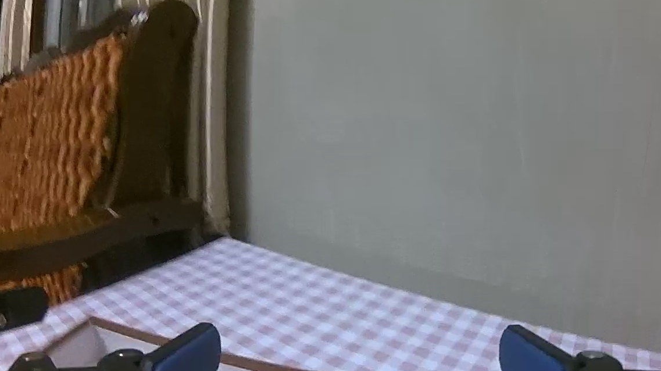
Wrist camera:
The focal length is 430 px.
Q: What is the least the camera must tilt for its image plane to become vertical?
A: 12 degrees
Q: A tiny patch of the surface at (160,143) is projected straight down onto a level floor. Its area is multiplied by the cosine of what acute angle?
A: 89 degrees
